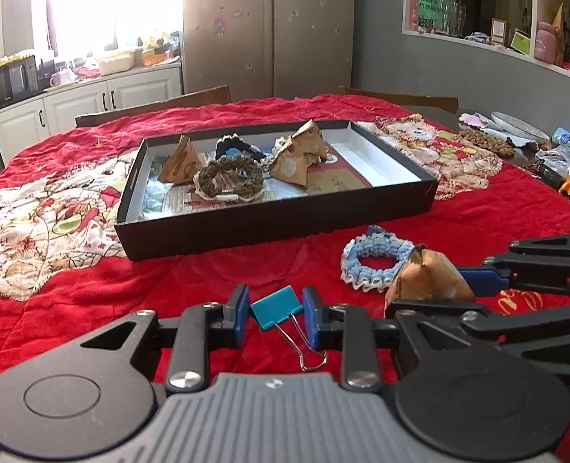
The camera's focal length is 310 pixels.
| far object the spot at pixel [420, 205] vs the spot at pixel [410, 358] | The spot at pixel [420, 205]. |
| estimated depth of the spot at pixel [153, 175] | 35.7 cm. |
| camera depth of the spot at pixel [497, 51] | 74.5 cm. |
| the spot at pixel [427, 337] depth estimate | 8.6 cm. |
